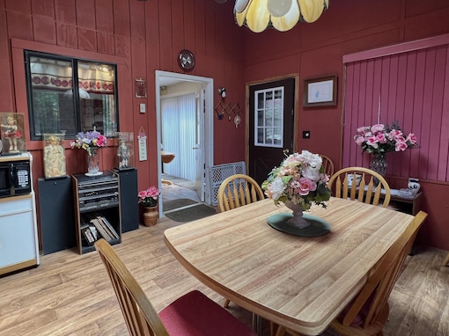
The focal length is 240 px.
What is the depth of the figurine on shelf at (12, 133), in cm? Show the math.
Edge pixels: (11, 112), (13, 153)
Actual span ≈ 40.2 cm
Span in the image = sqrt((13 - 11)^2 + (153 - 112)^2) = 41 px
Distance from the camera = focal length * actual span / span in the image = 240 * 40.2 / 41 = 235.3 cm
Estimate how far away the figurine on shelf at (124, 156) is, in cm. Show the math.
Edge pixels: (124, 140), (124, 169)
Actual span ≈ 35.9 cm
Span in the image = 169 - 140 = 29 px
Distance from the camera = focal length * actual span / span in the image = 240 * 35.9 / 29 = 297.1 cm
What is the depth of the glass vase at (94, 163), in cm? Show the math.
Edge pixels: (91, 147), (94, 176)
Actual span ≈ 32.3 cm
Span in the image = sqrt((94 - 91)^2 + (176 - 147)^2) = 29 px
Distance from the camera = focal length * actual span / span in the image = 240 * 32.3 / 29 = 267.3 cm
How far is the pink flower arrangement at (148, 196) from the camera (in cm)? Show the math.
Edge pixels: (138, 194), (159, 194)
Actual span ≈ 28.8 cm
Span in the image = 159 - 138 = 21 px
Distance from the camera = focal length * actual span / span in the image = 240 * 28.8 / 21 = 329.1 cm
